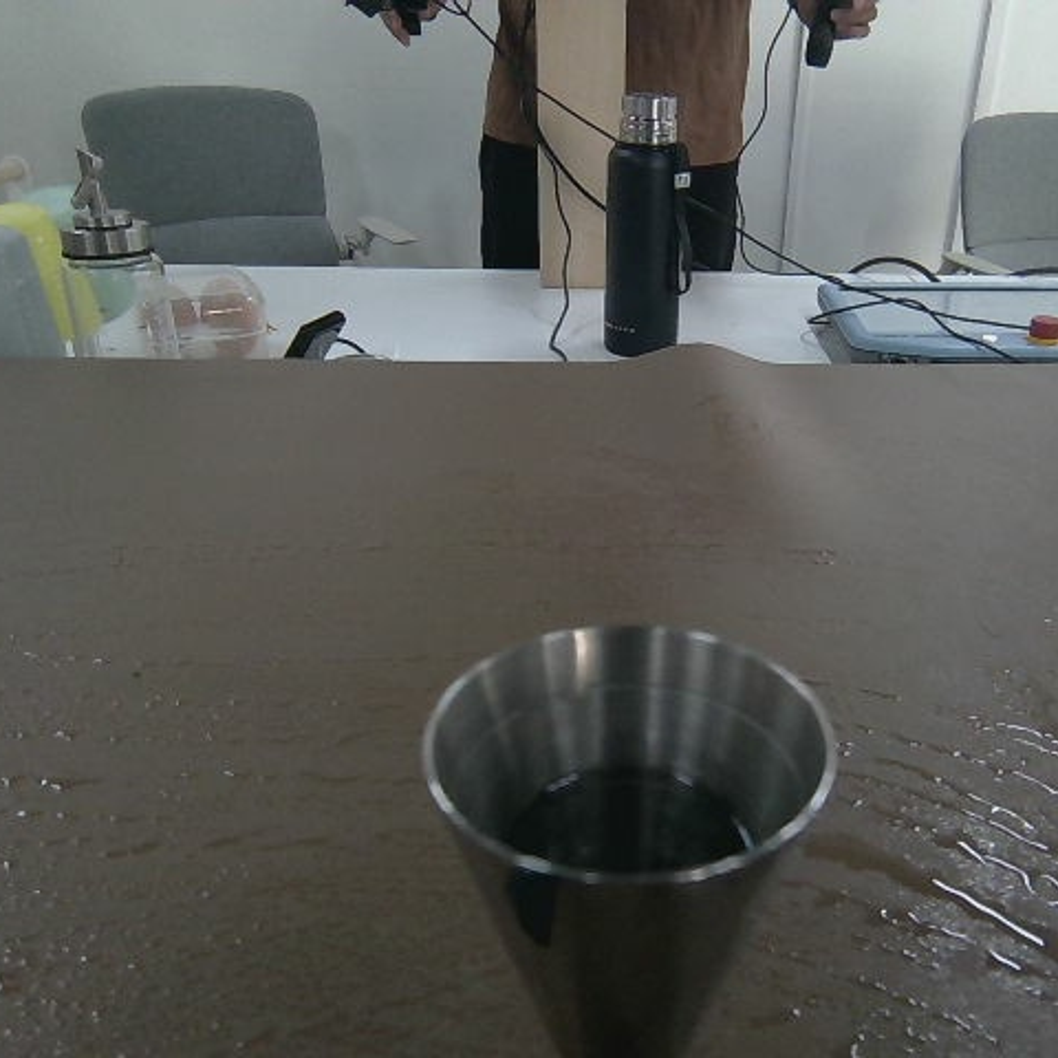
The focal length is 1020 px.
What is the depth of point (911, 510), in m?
0.444
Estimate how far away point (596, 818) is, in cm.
14.0
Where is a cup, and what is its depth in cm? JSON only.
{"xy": [627, 776], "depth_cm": 14.2}
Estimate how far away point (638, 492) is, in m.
0.451
